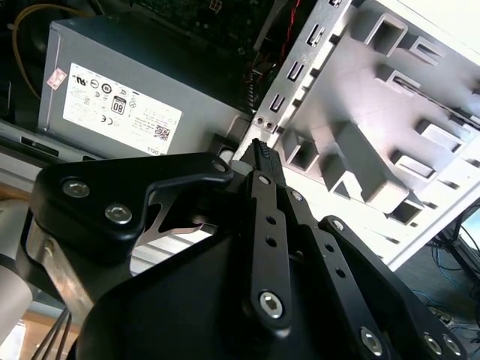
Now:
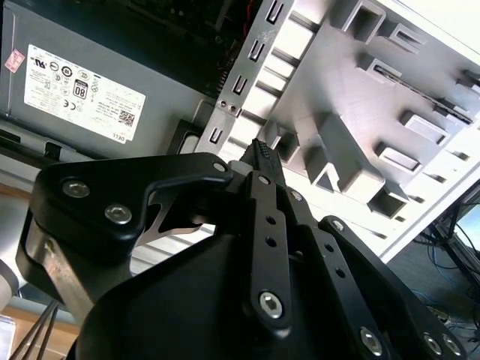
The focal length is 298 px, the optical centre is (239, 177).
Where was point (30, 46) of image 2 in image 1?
[72, 64]
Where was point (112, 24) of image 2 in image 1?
[143, 39]
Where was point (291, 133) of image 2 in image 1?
[309, 141]
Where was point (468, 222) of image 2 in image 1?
[472, 223]
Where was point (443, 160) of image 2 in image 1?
[457, 167]
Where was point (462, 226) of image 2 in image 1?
[466, 227]
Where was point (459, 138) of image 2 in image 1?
[473, 146]
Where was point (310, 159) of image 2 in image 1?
[327, 166]
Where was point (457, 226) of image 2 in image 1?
[461, 228]
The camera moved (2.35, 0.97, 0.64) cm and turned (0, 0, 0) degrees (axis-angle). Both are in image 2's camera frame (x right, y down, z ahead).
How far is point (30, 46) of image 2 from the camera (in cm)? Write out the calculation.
Match in image 1: (72, 64)
Lens distortion: small
Without the rotation = (72, 64) rotated by (0, 0, 0) degrees = (72, 64)
Parallax in x = 72 − 30 = 42 px
Pixels from centre = 72 − 239 = -167 px
Depth = (focal length × move right − pixels from centre × move ahead) ÷ parallax = (298 × 2.35 − (-167) × 0.64) ÷ 42 = (700.3 − (-106.88)) ÷ 42 = 807.18 ÷ 42 = 19.2 cm
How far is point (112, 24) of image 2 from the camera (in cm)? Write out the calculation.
Match in image 1: (143, 39)
Lens distortion: small
Without the rotation = (143, 39) rotated by (0, 0, 0) degrees = (143, 39)
Parallax in x = 143 − 112 = 31 px
Pixels from centre = 143 − 239 = -96 px
Depth = (focal length × move right − pixels from centre × move ahead) ÷ parallax = (298 × 2.35 − (-96) × 0.64) ÷ 31 = (700.3 − (-61.44)) ÷ 31 = 761.74 ÷ 31 = 24.6 cm
